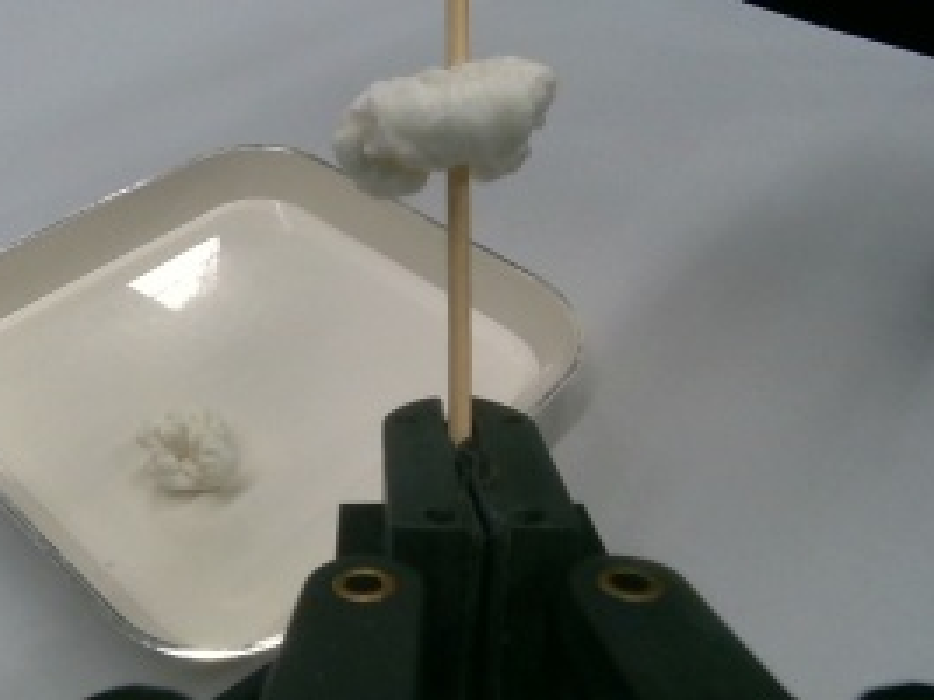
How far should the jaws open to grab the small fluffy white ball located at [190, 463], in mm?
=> 22 millimetres
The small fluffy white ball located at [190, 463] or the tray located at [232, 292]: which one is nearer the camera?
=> the small fluffy white ball
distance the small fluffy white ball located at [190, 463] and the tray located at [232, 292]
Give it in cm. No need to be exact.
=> 8 centimetres
